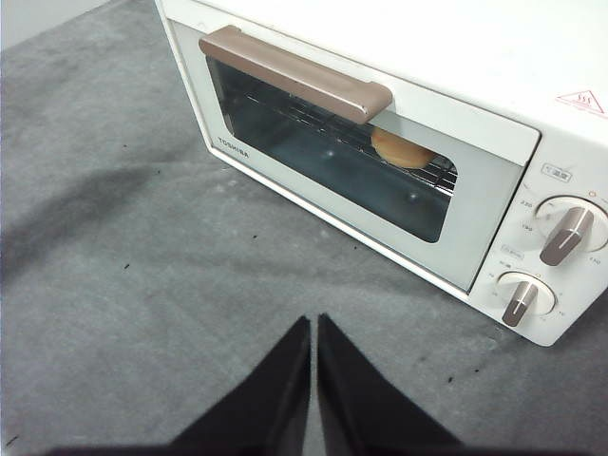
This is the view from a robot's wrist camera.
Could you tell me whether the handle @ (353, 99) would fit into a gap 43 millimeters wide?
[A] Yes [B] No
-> A
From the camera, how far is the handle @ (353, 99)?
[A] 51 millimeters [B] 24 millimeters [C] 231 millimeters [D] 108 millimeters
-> C
